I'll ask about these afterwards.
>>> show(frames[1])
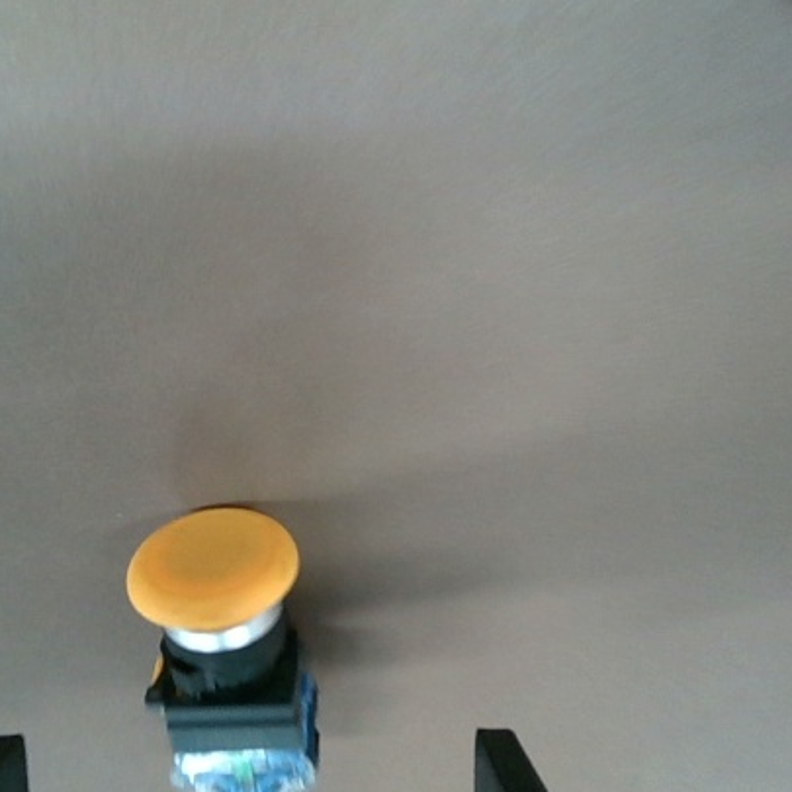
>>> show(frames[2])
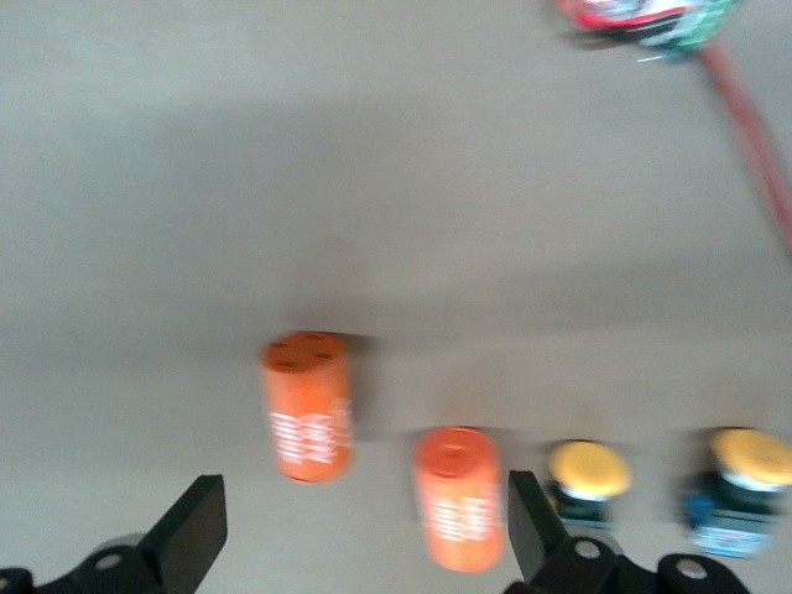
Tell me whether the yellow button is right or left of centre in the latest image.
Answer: right
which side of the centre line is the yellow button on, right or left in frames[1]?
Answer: left
